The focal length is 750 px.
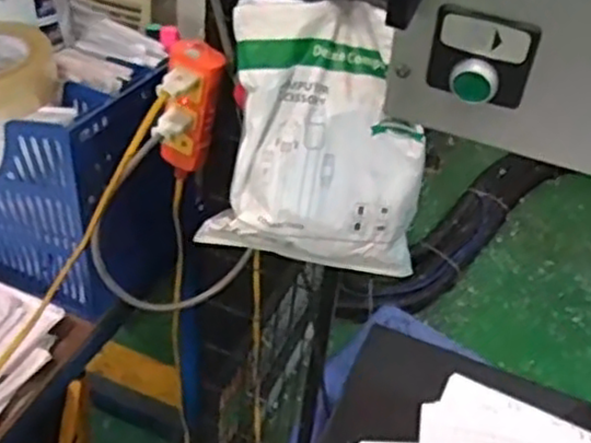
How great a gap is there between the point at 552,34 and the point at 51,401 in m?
1.221

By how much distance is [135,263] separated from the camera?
109.3cm

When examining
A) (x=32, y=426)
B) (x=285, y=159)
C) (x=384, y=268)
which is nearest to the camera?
(x=285, y=159)

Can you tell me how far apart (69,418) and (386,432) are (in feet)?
3.295

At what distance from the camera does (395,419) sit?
22.38 inches

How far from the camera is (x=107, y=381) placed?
181.7 cm

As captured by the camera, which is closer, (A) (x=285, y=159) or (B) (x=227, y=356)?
(A) (x=285, y=159)

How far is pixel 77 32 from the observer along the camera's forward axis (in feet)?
3.327

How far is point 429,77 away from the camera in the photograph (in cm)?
46.4

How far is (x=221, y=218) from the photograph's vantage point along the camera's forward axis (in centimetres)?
75.4

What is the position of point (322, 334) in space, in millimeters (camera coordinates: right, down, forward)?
(39, 163, 1085)

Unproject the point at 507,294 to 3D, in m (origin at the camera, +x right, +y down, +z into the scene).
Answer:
(0.668, 0.231, 2.341)

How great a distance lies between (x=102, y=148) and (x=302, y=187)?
326mm

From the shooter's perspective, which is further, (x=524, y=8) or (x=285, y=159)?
(x=285, y=159)

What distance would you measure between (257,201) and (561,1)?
1.301 ft

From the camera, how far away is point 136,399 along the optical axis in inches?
72.22

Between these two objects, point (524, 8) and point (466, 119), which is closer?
point (524, 8)

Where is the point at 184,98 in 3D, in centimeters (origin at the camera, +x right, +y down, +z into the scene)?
(-12.4, -13.7, 83.8)

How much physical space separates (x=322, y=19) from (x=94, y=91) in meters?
0.331

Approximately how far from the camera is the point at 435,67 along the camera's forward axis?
457 millimetres

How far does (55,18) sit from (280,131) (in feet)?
1.309

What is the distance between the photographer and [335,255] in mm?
772

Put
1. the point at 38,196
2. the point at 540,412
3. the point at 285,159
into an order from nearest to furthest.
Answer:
the point at 540,412
the point at 285,159
the point at 38,196
